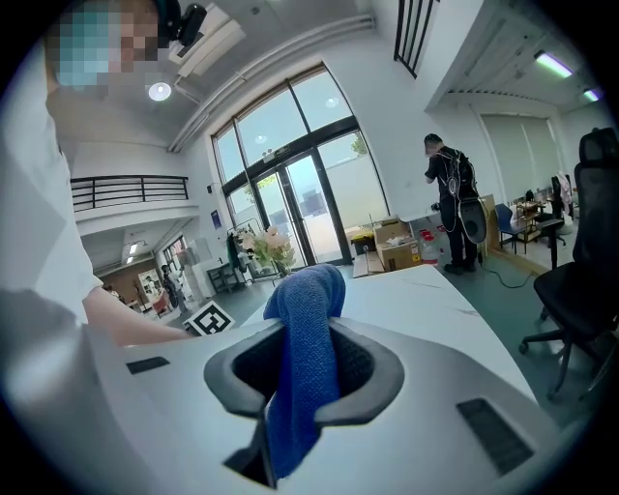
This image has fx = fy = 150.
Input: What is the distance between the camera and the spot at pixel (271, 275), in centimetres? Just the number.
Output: 361.1
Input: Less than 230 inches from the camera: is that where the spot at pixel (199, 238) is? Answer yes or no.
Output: Yes.
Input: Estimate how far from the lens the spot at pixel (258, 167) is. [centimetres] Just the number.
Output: 294.9
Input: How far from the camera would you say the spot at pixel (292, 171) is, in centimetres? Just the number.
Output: 283.7
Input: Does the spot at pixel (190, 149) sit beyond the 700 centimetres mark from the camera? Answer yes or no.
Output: No.
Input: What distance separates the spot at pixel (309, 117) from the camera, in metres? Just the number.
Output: 2.435
